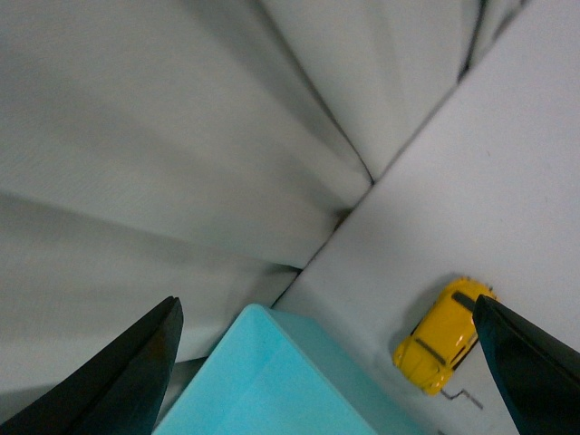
(1) Would the point at <429, 111> be farther from the viewpoint than the point at <34, 62>? Format: JSON
Solution: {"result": true}
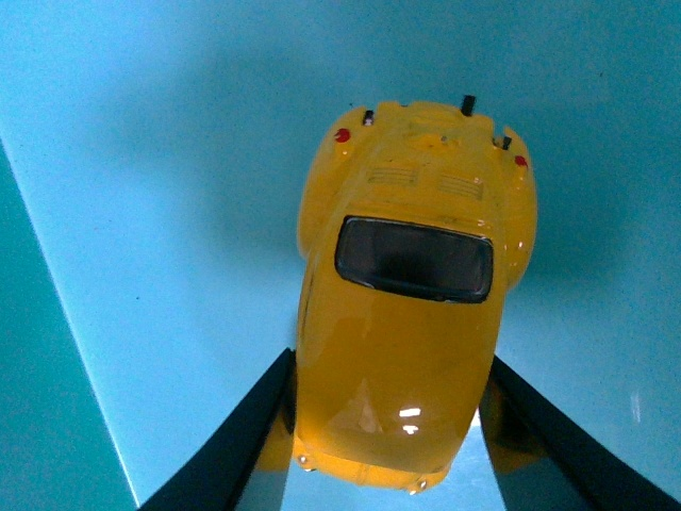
(2) Would the point at <447, 396> be farther from the viewpoint than the point at <653, 368>? Format: JSON
Solution: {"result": false}
